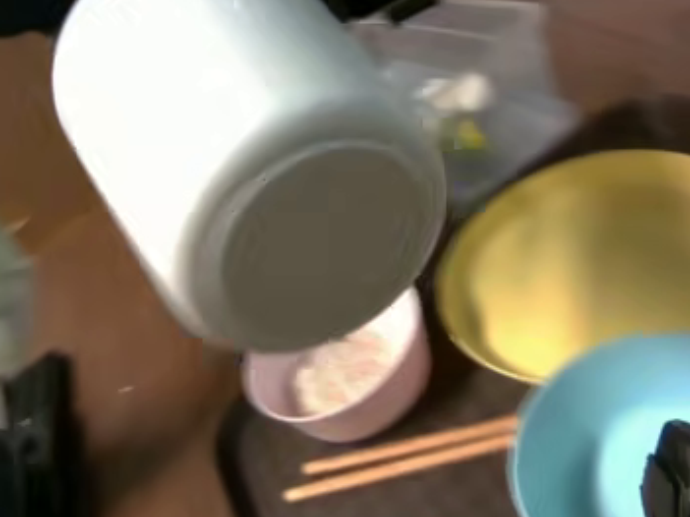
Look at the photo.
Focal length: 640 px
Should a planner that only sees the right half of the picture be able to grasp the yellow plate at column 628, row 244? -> yes
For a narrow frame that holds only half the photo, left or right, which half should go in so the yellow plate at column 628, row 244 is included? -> right
